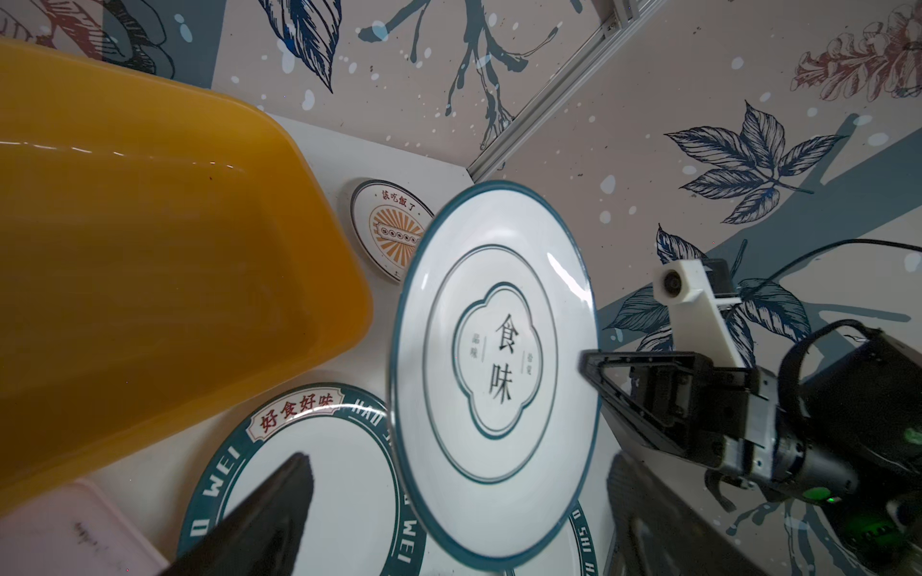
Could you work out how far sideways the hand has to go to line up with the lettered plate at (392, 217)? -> Left 9.5 cm
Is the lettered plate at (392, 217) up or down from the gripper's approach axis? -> Down
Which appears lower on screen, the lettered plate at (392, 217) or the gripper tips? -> The gripper tips
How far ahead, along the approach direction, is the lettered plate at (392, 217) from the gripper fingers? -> 41.8 cm
